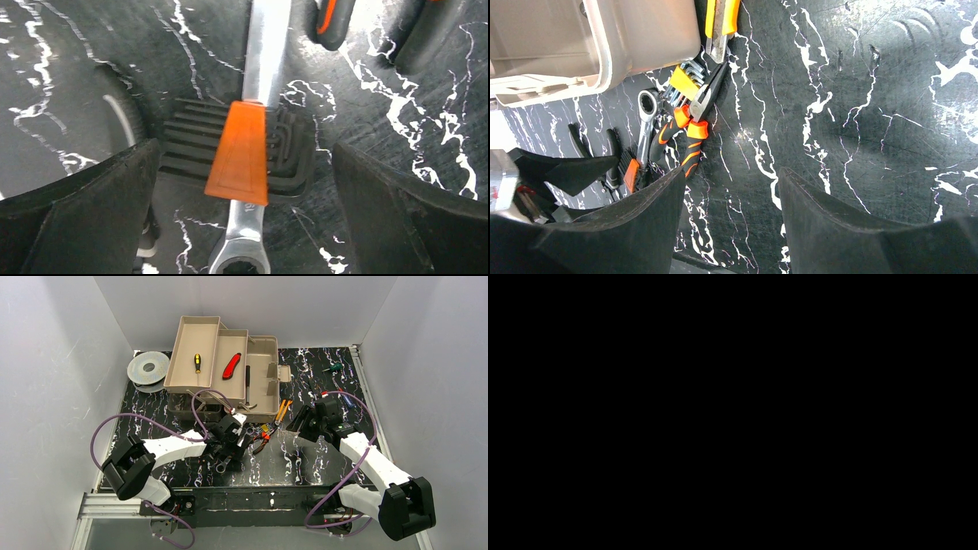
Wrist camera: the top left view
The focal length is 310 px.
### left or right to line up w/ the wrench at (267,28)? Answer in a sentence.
To reach the wrench at (267,28), the hand has to go right.

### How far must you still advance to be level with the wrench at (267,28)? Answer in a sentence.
Moving straight along its axis, the tool tip reaches the level of the wrench at (267,28) after 0.033 m.

